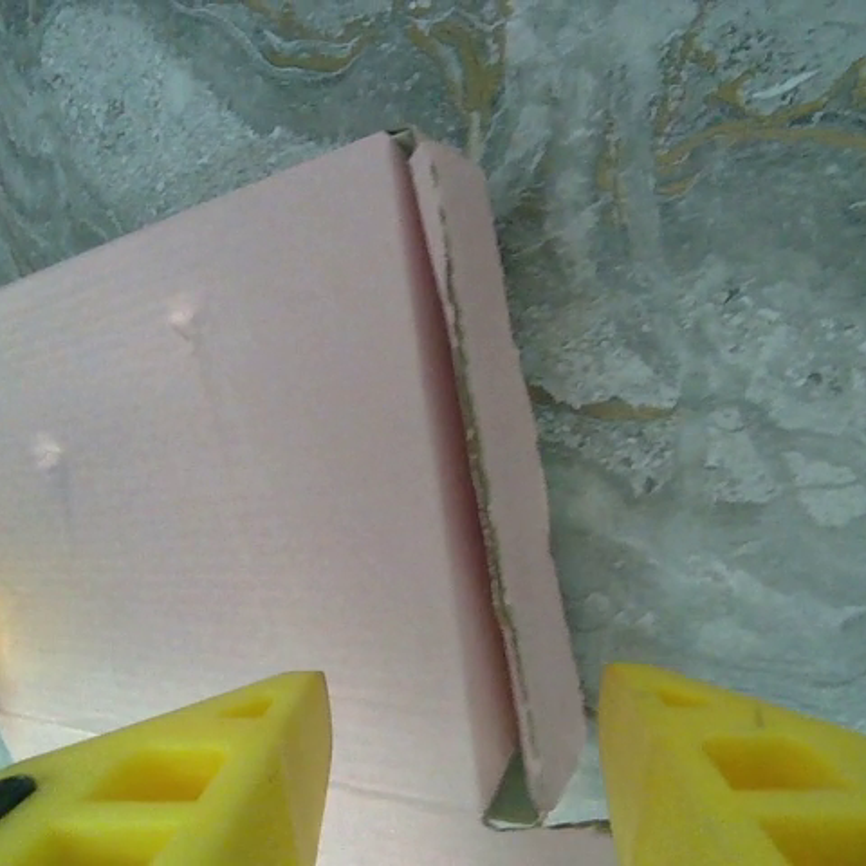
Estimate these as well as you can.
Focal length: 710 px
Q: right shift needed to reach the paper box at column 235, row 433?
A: nope
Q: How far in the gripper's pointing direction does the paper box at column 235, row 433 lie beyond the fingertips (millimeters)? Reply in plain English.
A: The fingertips would come level with the paper box at column 235, row 433 after a forward move of 73 mm.
